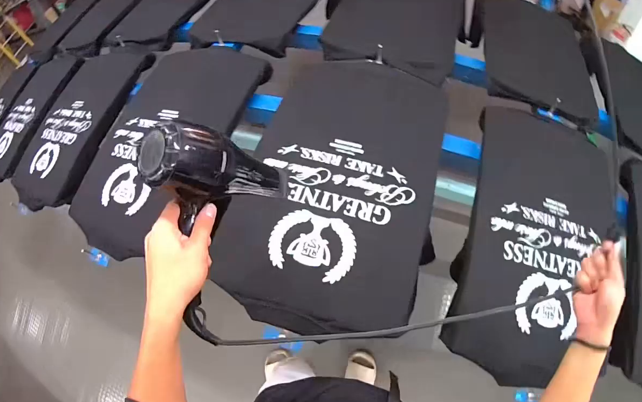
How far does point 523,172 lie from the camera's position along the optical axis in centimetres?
67.4

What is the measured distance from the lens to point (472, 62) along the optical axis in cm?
91.2

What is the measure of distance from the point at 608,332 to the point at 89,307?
200.0 centimetres

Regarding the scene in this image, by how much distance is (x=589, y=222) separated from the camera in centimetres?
60.8

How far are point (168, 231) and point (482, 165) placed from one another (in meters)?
0.676

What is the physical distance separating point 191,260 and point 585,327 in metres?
0.485

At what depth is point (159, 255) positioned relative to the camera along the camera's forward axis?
0.307 metres

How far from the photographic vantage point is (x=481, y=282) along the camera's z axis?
1.933 ft

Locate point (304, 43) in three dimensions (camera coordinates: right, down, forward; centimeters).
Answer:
(-5.7, -50.7, 98.3)

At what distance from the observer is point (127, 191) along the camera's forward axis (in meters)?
0.749

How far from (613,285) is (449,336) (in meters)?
0.342

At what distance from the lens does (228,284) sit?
24.80 inches

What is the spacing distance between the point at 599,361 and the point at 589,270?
12.5 cm

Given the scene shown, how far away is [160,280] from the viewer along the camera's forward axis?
0.983 ft

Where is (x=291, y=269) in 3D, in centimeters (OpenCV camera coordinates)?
(-5.7, 13.2, 63.1)

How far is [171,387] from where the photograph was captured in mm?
288

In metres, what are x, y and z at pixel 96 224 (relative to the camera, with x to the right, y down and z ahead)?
(-0.604, 0.052, 0.743)
